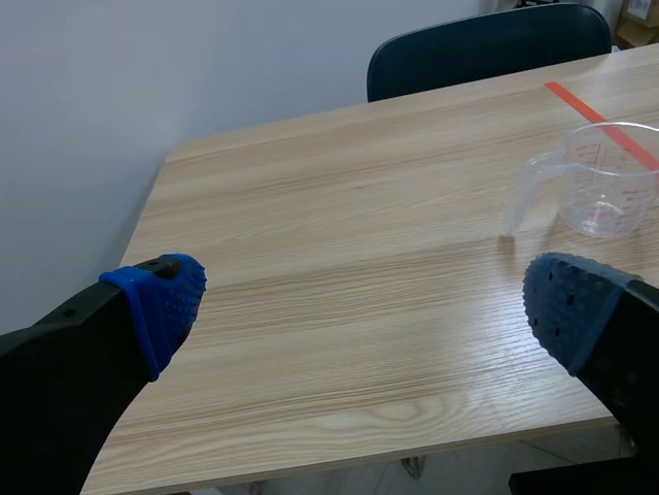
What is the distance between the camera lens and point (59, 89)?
0.540 metres

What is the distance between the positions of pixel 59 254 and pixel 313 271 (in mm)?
401

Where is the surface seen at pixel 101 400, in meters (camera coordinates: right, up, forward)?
(-0.045, -0.029, 0.079)

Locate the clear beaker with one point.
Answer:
(608, 180)

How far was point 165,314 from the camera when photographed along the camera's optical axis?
0.095 m

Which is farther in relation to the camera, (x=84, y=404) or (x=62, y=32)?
(x=62, y=32)

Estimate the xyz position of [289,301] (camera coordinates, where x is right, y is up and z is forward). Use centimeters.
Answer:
(-4.4, -4.7, 41.4)

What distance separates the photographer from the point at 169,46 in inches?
26.03

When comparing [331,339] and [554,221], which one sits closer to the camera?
[331,339]

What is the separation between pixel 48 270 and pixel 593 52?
0.960 m

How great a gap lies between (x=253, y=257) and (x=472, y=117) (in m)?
0.403

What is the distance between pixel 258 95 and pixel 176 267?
841 mm

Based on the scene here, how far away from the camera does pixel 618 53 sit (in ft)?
2.278

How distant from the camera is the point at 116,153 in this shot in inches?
24.68

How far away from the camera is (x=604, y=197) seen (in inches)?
14.30

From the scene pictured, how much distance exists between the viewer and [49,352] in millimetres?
67

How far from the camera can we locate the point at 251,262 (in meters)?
0.467
